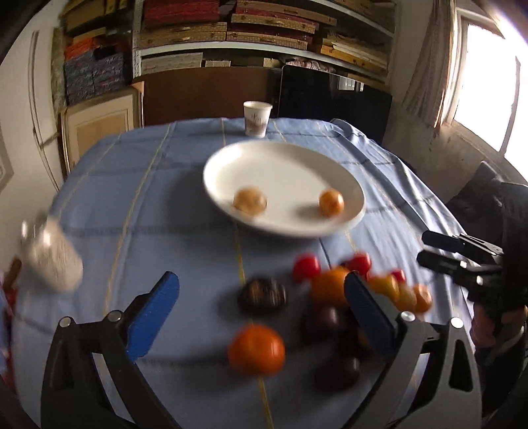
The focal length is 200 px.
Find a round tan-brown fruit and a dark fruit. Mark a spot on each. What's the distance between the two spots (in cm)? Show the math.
Round tan-brown fruit: at (250, 200), depth ≈ 25.5 cm
Dark fruit: at (340, 373), depth ≈ 11.8 cm
Offset in the image plane ≈ 16.5 cm
Depth offset = 25.5 - 11.8 = 13.7 cm
Straight-line distance = √(offset in the image plane² + depth offset²) = √(16.5² + 13.7²) = 21.4 cm
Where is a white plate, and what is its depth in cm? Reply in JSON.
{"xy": [292, 175], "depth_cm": 37.0}
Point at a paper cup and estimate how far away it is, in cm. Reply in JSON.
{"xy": [257, 112], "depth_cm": 44.7}
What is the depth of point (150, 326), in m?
0.071
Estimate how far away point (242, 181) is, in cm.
33.6
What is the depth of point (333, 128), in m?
0.631
